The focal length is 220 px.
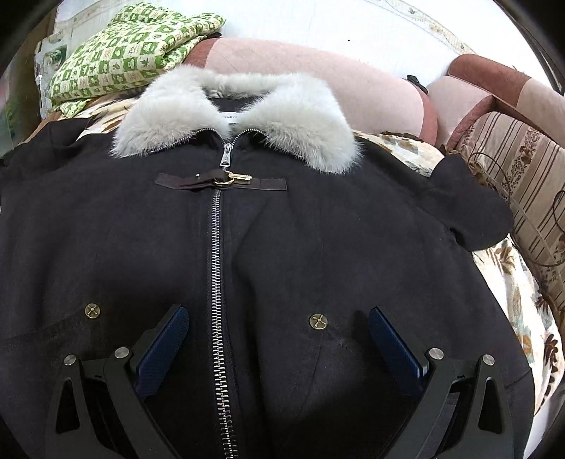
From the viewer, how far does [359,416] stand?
0.225 ft

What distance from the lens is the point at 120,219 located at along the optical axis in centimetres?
12.9

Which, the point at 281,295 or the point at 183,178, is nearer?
the point at 281,295

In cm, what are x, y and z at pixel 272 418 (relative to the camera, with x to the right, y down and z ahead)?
(-0.3, 7.1, 6.7)

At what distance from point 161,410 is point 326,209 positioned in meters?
0.182

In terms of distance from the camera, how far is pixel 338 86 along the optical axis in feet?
1.404

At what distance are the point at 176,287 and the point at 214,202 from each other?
0.292 ft

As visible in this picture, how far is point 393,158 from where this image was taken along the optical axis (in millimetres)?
257

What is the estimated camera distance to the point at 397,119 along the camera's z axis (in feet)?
1.543

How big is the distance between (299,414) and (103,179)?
24.1 centimetres

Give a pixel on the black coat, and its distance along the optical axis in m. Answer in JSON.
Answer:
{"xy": [318, 247], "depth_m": 0.146}

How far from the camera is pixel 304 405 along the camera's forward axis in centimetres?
7.0

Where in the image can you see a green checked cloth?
(134, 46)

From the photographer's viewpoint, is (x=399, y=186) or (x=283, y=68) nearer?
(x=399, y=186)

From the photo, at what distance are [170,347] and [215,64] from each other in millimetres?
588

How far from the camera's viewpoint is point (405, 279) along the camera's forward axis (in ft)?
0.442

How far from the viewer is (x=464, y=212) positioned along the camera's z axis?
19.5 cm

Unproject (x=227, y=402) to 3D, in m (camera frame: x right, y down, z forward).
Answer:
(-0.022, 0.068, 0.073)

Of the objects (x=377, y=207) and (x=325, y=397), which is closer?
(x=325, y=397)
